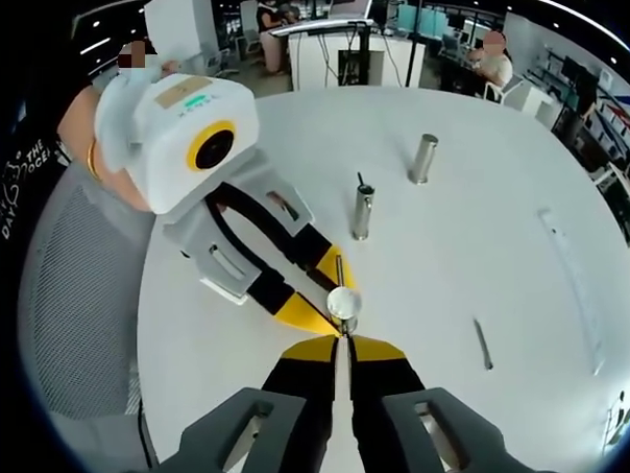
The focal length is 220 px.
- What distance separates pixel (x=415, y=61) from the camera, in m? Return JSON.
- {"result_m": 1.329}
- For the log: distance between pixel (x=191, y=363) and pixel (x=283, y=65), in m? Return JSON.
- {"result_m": 3.778}
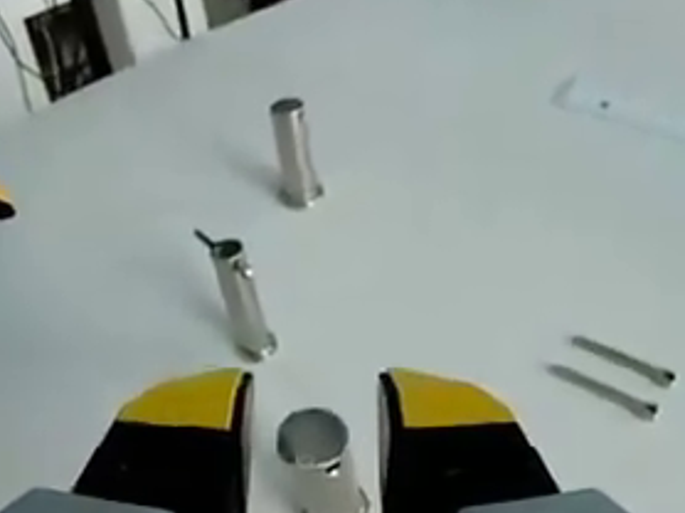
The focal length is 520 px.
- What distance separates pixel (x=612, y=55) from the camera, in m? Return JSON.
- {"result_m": 0.445}
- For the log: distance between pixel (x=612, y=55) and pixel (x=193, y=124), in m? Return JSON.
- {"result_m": 0.408}
